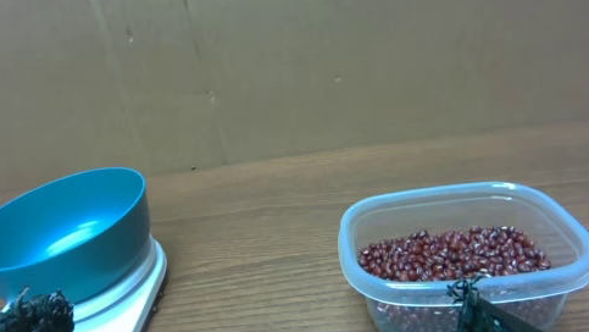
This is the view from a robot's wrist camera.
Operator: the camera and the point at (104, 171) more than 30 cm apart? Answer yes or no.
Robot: Yes
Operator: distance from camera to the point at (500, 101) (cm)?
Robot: 58.2 cm
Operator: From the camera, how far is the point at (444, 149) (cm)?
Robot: 56.6 cm
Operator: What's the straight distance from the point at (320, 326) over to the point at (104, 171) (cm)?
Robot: 28.0 cm
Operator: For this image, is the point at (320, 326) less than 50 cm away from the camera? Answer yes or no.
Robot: Yes
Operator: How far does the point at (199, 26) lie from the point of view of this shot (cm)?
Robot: 55.7 cm
